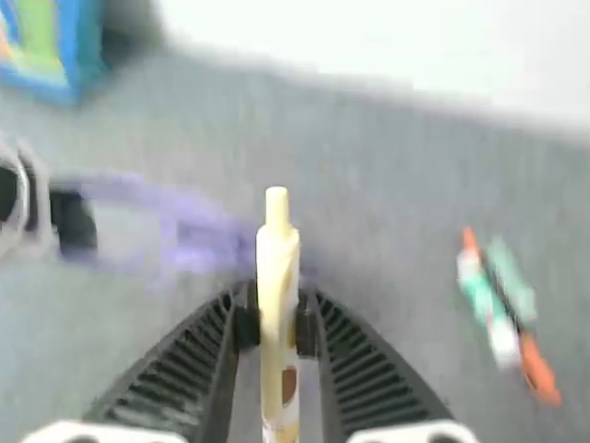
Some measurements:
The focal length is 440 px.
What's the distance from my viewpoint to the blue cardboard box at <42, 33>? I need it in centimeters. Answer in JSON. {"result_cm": 59.0}
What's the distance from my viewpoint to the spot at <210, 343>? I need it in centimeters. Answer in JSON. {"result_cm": 10.4}
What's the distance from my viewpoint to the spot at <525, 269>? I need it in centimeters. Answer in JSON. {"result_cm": 38.2}
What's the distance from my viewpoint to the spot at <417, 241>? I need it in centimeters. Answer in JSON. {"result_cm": 41.0}
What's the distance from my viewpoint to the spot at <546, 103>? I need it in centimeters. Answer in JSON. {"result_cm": 47.6}
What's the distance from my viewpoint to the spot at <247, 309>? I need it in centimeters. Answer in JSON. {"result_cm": 11.9}
